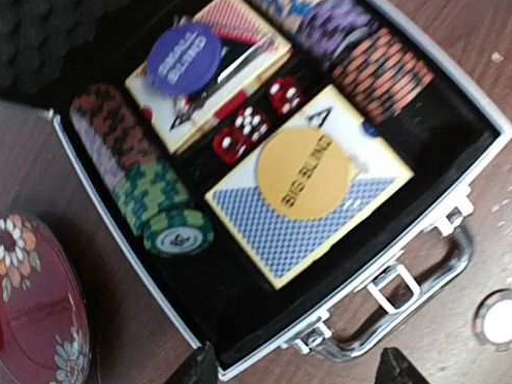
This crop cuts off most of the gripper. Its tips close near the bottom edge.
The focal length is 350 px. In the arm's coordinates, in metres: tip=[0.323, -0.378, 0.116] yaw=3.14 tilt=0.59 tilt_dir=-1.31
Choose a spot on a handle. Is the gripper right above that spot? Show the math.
Handle: pixel (340, 351)
Where the gripper would land: (320, 314)
Error right in the image ≈ 0.009 m
Error up in the image ≈ -0.026 m
Image right, in the arm's axes = (cos(yaw), sin(yaw)) = (cos(3.14), sin(3.14)) = (-1.000, 0.002)
Image up, in the arm's axes = (-sin(yaw), cos(yaw)) = (-0.002, -1.000)
Move = error right × image right + error up × image up = 0.009 × (-1.000, 0.002) + (-0.026) × (-0.002, -1.000) = (-0.009, 0.026) m
New position = tip + move = (0.323, -0.378) + (-0.009, 0.026) = (0.314, -0.352) m
Distance to move = √((-0.009)² + 0.026²) = 0.028 m
Lined up (within 0.02 m)? 0.028 ≥ 0.02, so no
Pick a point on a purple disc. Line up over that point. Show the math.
Purple disc: pixel (184, 57)
Where the gripper would land: (320, 314)
Error right in the image ≈ -0.073 m
Error up in the image ≈ 0.136 m
Image right, in the arm's axes = (cos(yaw), sin(yaw)) = (cos(3.14), sin(3.14)) = (-1.000, 0.002)
Image up, in the arm's axes = (-sin(yaw), cos(yaw)) = (-0.002, -1.000)
Move = error right × image right + error up × image up = -0.073 × (-1.000, 0.002) + 0.136 × (-0.002, -1.000) = (0.073, -0.136) m
New position = tip + move = (0.323, -0.378) + (0.073, -0.136) = (0.396, -0.514) m
Distance to move = √(0.073² + (-0.136)²) = 0.154 m
Already lined up (within 0.02 m)? 0.154 ≥ 0.02, so no
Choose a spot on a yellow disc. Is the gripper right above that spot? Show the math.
Yellow disc: pixel (302, 172)
Where the gripper would land: (320, 314)
Error right in the image ≈ -0.009 m
Error up in the image ≈ 0.069 m
Image right, in the arm's axes = (cos(yaw), sin(yaw)) = (cos(3.14), sin(3.14)) = (-1.000, 0.002)
Image up, in the arm's axes = (-sin(yaw), cos(yaw)) = (-0.002, -1.000)
Move = error right × image right + error up × image up = -0.009 × (-1.000, 0.002) + 0.069 × (-0.002, -1.000) = (0.009, -0.069) m
New position = tip + move = (0.323, -0.378) + (0.009, -0.069) = (0.332, -0.447) m
Distance to move = √(0.009² + (-0.069)²) = 0.070 m
Lined up (within 0.02 m)? 0.070 ≥ 0.02, so no
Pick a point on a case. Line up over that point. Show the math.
Case: pixel (218, 299)
Where the gripper would land: (320, 314)
Error right in the image ≈ -0.062 m
Error up in the image ≈ 0.000 m
Image right, in the arm's axes = (cos(yaw), sin(yaw)) = (cos(3.14), sin(3.14)) = (-1.000, 0.002)
Image up, in the arm's axes = (-sin(yaw), cos(yaw)) = (-0.002, -1.000)
Move = error right × image right + error up × image up = -0.062 × (-1.000, 0.002) + 0.000 × (-0.002, -1.000) = (0.062, 0.000) m
New position = tip + move = (0.323, -0.378) + (0.062, 0.000) = (0.385, -0.378) m
Distance to move = √(0.062² + 0.000²) = 0.062 m
Already lined up (within 0.02 m)? 0.062 ≥ 0.02, so no
